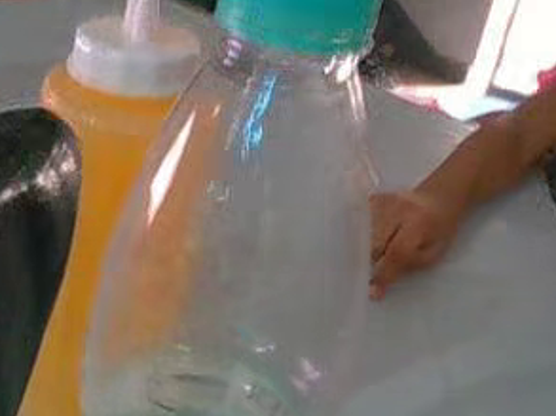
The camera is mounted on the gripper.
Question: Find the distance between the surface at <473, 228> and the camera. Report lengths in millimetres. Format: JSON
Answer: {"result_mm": 527}

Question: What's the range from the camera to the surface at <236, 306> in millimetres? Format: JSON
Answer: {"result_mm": 154}

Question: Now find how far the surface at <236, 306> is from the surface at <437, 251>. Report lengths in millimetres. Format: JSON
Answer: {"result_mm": 343}

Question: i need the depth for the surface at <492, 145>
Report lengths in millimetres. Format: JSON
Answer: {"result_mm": 611}

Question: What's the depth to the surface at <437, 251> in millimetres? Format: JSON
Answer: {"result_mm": 480}

